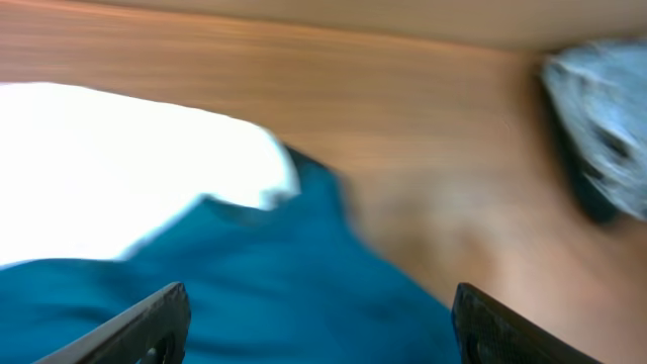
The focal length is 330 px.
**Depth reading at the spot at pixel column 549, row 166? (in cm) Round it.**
From the look of it, the spot at pixel column 549, row 166 is 47 cm from the camera.

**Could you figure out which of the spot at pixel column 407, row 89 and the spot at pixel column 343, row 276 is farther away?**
Of the spot at pixel column 407, row 89 and the spot at pixel column 343, row 276, the one with the larger depth is the spot at pixel column 407, row 89.

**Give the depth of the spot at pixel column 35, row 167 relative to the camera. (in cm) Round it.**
The estimated depth of the spot at pixel column 35, row 167 from the camera is 27 cm.

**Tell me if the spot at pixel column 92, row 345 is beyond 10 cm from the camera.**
no

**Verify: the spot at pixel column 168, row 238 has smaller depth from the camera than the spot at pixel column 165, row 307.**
no

